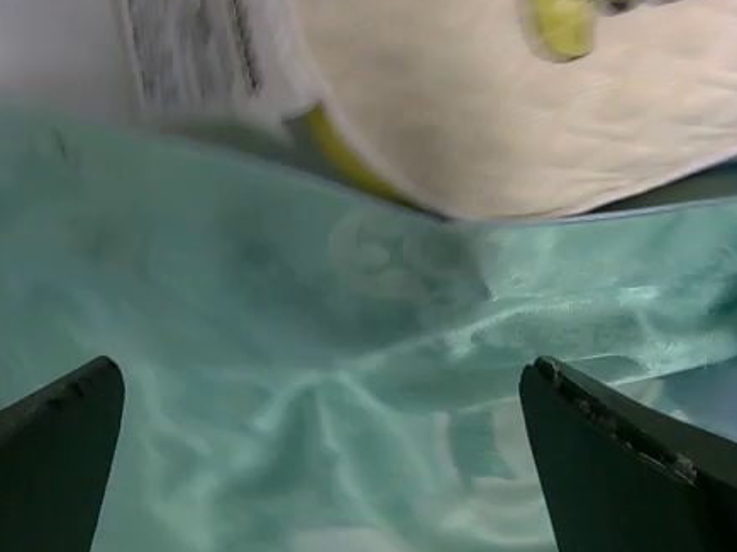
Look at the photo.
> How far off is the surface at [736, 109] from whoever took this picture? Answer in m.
around 0.132 metres
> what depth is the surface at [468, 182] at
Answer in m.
around 0.137 metres
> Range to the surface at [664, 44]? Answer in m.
around 0.121 metres
